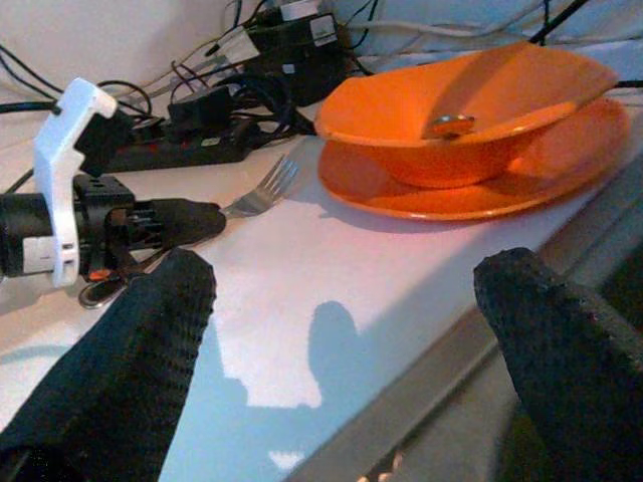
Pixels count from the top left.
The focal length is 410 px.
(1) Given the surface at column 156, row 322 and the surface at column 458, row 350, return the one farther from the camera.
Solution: surface at column 458, row 350
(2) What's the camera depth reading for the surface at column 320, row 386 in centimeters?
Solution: 17.7
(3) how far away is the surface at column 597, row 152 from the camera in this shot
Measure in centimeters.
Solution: 25.1
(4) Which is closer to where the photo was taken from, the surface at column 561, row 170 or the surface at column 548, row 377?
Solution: surface at column 548, row 377
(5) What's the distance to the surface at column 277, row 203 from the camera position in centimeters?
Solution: 33.7
